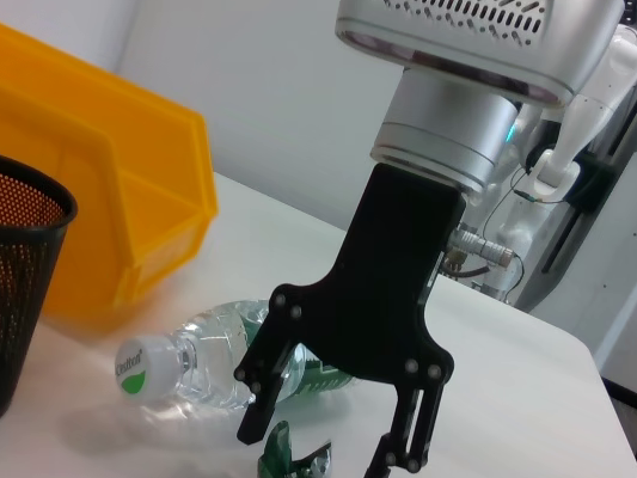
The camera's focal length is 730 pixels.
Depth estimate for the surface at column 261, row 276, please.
Around 0.61 meters.

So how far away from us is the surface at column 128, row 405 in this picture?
The surface at column 128, row 405 sits about 0.38 meters away.

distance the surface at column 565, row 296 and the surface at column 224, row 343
Just about 1.88 meters.

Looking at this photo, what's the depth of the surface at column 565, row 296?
Looks like 2.10 meters.

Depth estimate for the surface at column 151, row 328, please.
0.46 meters, roughly.

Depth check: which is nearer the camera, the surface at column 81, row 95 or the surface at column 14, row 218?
The surface at column 14, row 218 is in front.

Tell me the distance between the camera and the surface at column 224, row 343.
Looks like 0.38 meters.

